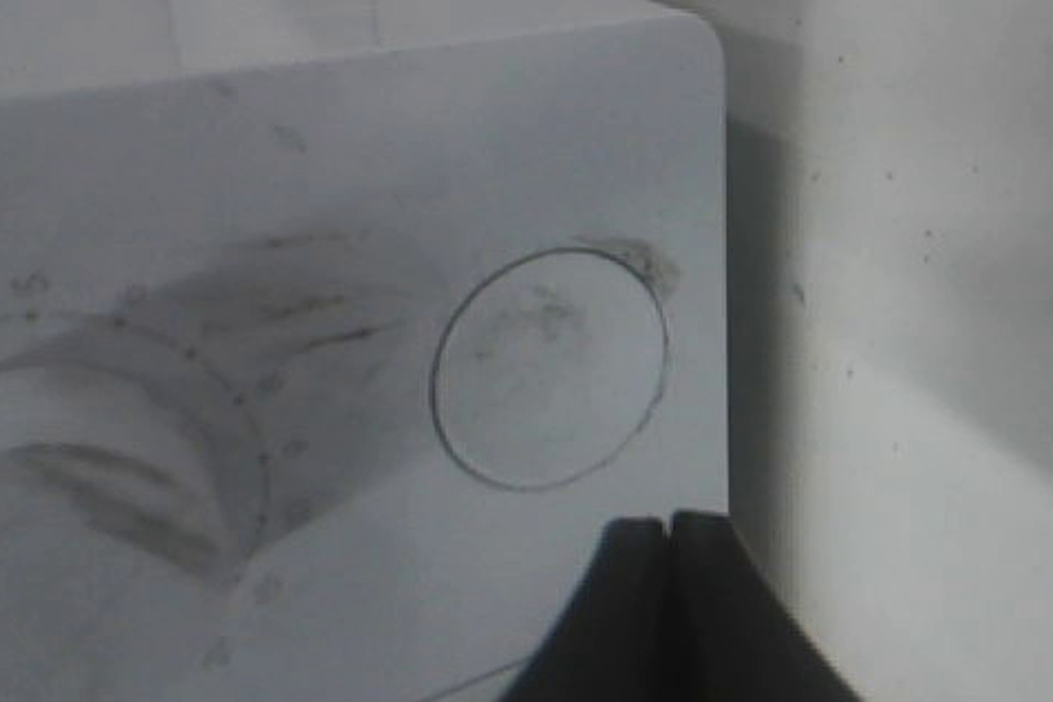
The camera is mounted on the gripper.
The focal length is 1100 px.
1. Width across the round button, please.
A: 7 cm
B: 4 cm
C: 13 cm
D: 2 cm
B
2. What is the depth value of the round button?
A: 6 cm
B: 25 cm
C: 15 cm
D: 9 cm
C
